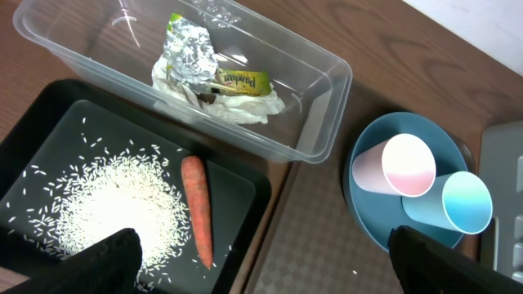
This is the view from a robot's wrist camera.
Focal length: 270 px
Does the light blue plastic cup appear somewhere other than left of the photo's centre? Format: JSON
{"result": "yes"}

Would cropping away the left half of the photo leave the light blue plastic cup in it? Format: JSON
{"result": "yes"}

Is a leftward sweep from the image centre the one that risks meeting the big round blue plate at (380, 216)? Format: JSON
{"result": "no"}

